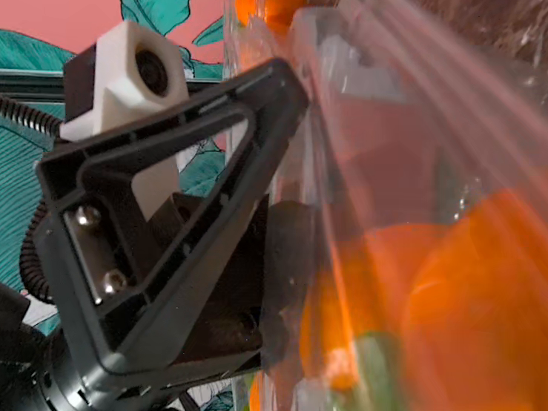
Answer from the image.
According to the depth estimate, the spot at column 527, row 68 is 17.0 cm from the camera.
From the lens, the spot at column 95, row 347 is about 11.9 cm away.
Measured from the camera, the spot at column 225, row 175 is 12.0 cm away.
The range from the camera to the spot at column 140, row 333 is 11.5 cm.
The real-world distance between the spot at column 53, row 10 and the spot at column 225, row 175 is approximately 66.7 cm.
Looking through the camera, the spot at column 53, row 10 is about 68.3 cm away.
